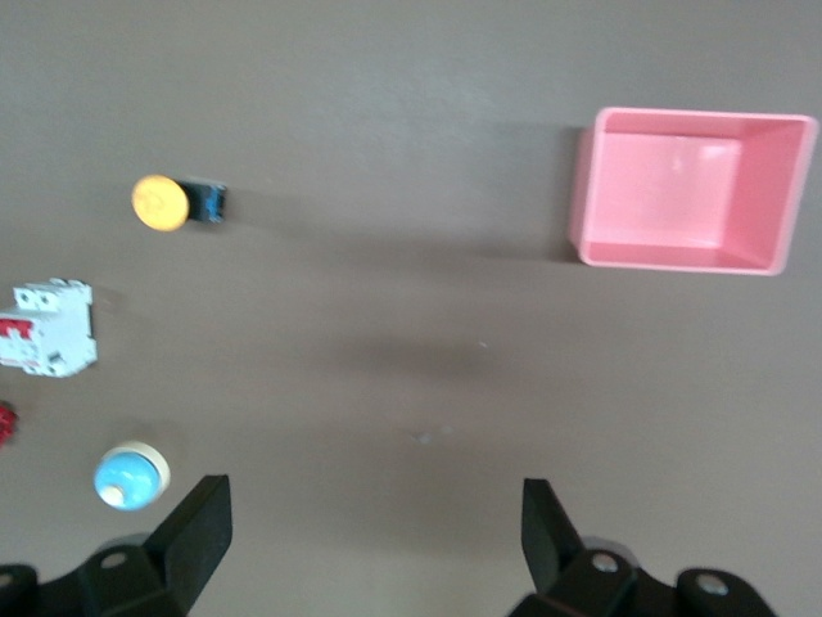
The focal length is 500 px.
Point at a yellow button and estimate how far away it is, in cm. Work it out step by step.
Location: (158, 198)
Opposite edges: (132, 203), (188, 203)
Span in the image = 188 - 132 = 56 px
True span ≈ 4.0 cm
Distance from the camera = focal length * true span / span in the image = 500 * 4.0 / 56 = 35.7 cm
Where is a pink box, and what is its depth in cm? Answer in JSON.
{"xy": [695, 192], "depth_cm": 41.2}
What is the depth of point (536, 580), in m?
0.132
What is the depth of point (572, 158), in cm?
41.0
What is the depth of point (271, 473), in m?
0.498
